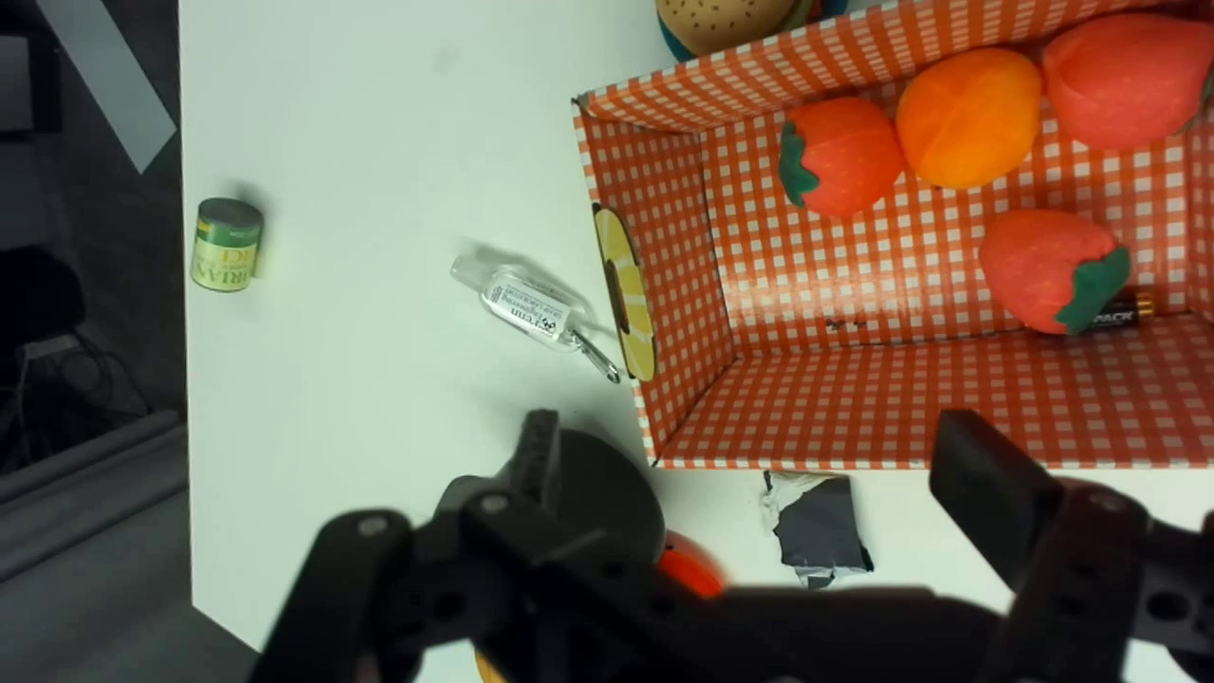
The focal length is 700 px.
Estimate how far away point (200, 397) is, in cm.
67.3
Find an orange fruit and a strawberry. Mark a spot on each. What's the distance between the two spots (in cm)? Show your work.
Orange fruit: at (970, 118), depth ≈ 28.9 cm
Strawberry: at (1053, 270), depth ≈ 28.8 cm
Difference across the image ≈ 7.2 cm
Depth difference = 28.9 - 28.8 = 0.1 cm
Straight-line distance = sqrt(difference across the image^2 + depth difference^2) = sqrt(7.2^2 + 0.1^2) = 7.2 cm
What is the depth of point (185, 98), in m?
0.559
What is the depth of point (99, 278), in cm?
193.1
